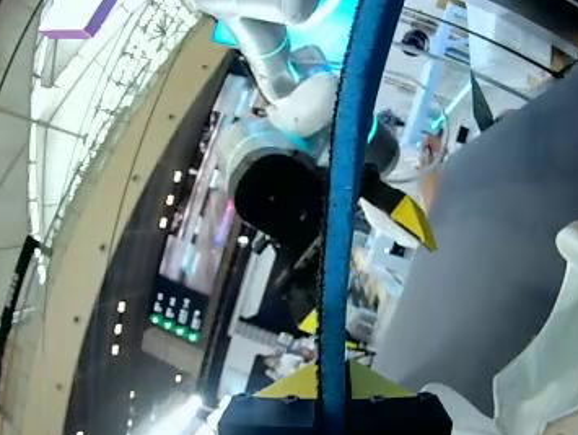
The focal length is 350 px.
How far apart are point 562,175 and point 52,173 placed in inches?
282.29

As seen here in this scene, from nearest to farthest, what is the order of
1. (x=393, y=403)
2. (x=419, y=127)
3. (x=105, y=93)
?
(x=393, y=403)
(x=419, y=127)
(x=105, y=93)

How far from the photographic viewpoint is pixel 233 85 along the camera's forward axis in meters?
6.764

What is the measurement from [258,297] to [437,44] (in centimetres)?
581.5

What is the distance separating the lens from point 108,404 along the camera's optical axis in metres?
5.841

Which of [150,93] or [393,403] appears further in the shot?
[150,93]

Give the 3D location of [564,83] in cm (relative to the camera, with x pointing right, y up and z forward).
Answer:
(39.2, 20.4, 35.5)

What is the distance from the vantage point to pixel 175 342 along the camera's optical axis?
21.395ft

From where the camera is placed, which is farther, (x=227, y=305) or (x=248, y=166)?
(x=227, y=305)

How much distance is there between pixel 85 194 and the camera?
227.74 inches

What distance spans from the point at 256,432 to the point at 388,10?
0.093 m

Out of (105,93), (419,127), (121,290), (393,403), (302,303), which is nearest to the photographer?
(393,403)

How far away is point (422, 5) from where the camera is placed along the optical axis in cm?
253.4

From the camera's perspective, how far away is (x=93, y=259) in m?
5.589

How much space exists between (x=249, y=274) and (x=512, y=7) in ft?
21.016

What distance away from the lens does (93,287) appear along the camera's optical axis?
17.984 feet

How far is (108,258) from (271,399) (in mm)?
6474

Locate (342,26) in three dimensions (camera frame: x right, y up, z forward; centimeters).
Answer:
(20.2, 80.4, 128.0)

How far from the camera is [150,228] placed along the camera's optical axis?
21.983 ft

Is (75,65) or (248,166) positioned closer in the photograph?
(248,166)

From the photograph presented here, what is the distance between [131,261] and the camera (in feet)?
20.820

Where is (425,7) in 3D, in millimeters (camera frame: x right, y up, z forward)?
(1162, 1927, 2516)

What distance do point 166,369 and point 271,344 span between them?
89.97 inches
